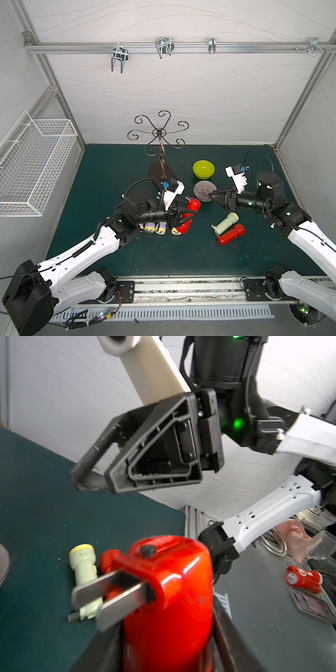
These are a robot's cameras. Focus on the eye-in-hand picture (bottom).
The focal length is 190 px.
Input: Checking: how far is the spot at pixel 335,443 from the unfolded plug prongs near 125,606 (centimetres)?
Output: approximately 40.8 centimetres
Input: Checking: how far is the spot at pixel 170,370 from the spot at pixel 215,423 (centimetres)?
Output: approximately 5.3 centimetres
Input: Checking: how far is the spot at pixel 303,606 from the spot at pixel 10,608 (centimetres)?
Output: approximately 72.3 centimetres
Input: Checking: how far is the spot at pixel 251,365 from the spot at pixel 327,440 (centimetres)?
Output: approximately 20.8 centimetres
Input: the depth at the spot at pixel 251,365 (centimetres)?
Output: approximately 18.9 centimetres
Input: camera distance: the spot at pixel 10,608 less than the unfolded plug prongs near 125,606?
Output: nope
